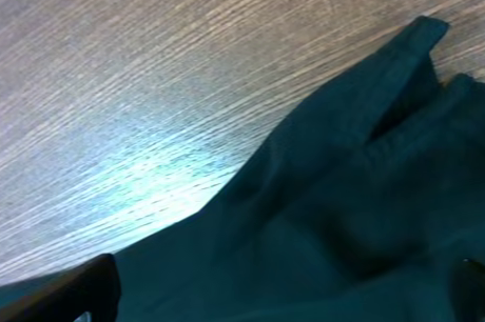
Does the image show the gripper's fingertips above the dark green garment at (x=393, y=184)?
no
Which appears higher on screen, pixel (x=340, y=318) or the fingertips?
the fingertips
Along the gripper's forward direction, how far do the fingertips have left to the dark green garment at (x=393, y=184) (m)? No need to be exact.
0.05 m
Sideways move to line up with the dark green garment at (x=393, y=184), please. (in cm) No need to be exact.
4 cm right
